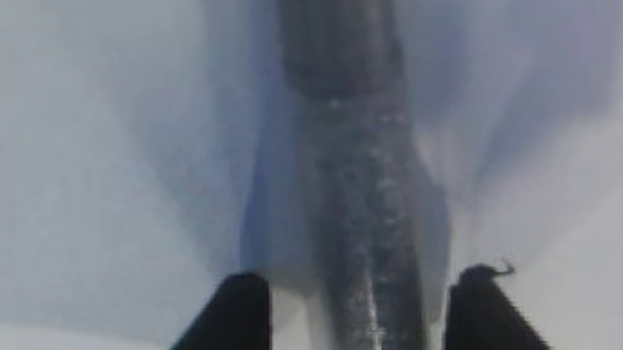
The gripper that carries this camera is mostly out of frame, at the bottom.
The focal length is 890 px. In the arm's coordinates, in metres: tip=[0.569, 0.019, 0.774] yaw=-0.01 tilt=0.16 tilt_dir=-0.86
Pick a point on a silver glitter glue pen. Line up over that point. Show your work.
Silver glitter glue pen: at (351, 225)
Where the gripper would land: (359, 338)
Gap right in the picture: about -0.001 m
Gap up in the picture: about 0.017 m
Picture right, in the arm's axes = (cos(yaw), sin(yaw)) = (cos(-0.01), sin(-0.01)) = (1.000, -0.010)
Picture up, in the arm's axes = (-sin(yaw), cos(yaw)) = (0.010, 1.000)
Move = gap right * picture right + gap up * picture up = -0.001 * (1.000, -0.010) + 0.017 * (0.010, 1.000) = (-0.001, 0.017) m
Target = tip + move = (0.569, 0.019) + (-0.001, 0.017) = (0.568, 0.036) m
Length of the move = sqrt((-0.001)^2 + 0.017^2) = 0.017 m
Lined up to begin with (within 0.02 m)? 0.017 < 0.02, so yes
